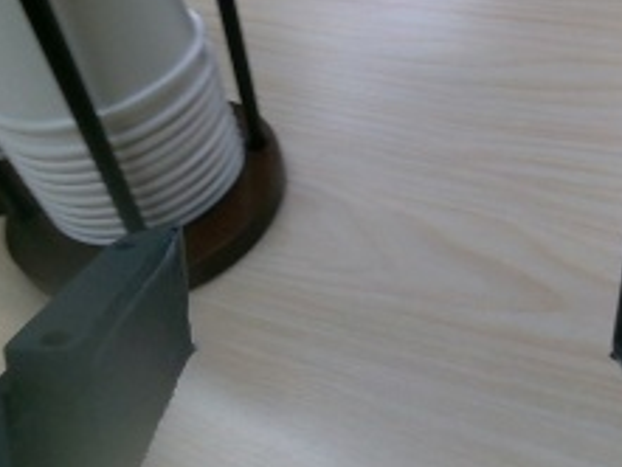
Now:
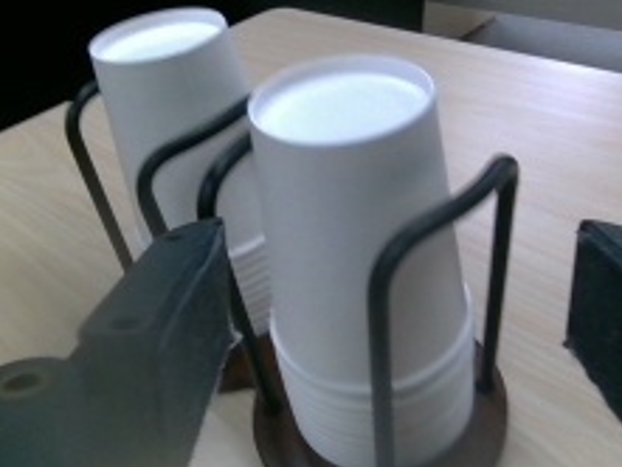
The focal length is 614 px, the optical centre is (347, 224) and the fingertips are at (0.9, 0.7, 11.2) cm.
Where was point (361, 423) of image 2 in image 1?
[90, 174]
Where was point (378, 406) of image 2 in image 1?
[92, 144]
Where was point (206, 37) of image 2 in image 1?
out of view
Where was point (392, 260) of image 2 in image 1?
out of view
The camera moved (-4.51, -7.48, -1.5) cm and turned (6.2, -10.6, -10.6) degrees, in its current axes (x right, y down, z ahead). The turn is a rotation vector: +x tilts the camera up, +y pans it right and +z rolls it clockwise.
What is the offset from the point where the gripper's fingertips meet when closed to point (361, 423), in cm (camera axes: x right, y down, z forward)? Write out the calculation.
Same point in image 1: (90, 174)
Lens distortion: small
Without the rotation = (90, 174) rotated by (-6.2, 10.6, 10.6) degrees = (222, 208)
Disparity in y = 208 − 423 = -215 px
Pixels from centre = 208 − 224 = -16 px
Depth = (focal length × move down − pixels from centre × move ahead) ÷ disparity = (614 × (-7.48) − (-16) × (-1.5)) ÷ (-215) = (-4592.72 − 24) ÷ (-215) = -4616.72 ÷ (-215) = 21.5 cm
Right of the camera = (x − centre x) × depth ÷ focal length = (361 − 347) × 21.5 ÷ 614 = 0.5 cm
Down from the camera = (y − centre y) × depth ÷ focal length = (423 − 224) × 21.5 ÷ 614 = 7.0 cm
From the fingertips = (right, down, depth) − fingertips = (0.5, 7.0, 21.5) − (0.9, 0.7, 11.2) = (-0.4, 6.3, 10.3) cm
Between the fingers? no
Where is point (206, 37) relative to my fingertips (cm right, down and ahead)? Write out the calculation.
Same point in image 1: out of view, so can't triangulate
Depth ≈ 22.8 cm
Right of the camera = (x − centre x) × depth ÷ focal length = (206 − 347) × 22.8 ÷ 614 = -5.2 cm
Down from the camera = (y − centre y) × depth ÷ focal length = (37 − 224) × 22.8 ÷ 614 = -6.9 cm
From the fingertips = (right, down, depth) − fingertips = (-5.2, -6.9, 22.8) − (0.9, 0.7, 11.2) = (-6.1, -7.6, 11.6) cm
Between the fingers? no
